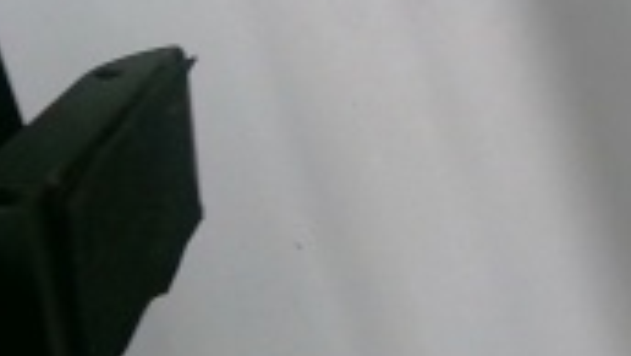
**Question:** what is distance of the spot at pixel (566, 60) to the camera
In cm, please. Round it. Leave out the unit.
**Answer:** 26

**Question:** How far off is the spot at pixel (31, 67) from whoever took this picture in cm? Round it. Leave out the unit.
**Answer:** 29

**Question:** Depth of the spot at pixel (482, 317) from the viewer in cm? Round it. Leave out the unit.
**Answer:** 27

**Question:** Give an estimate of the distance between the spot at pixel (27, 16) and the spot at pixel (31, 67). In cm, please. Round it. Leave out the unit.
**Answer:** 2

**Question:** the depth at the spot at pixel (629, 159) in cm? Round it. Leave out the unit.
**Answer:** 26

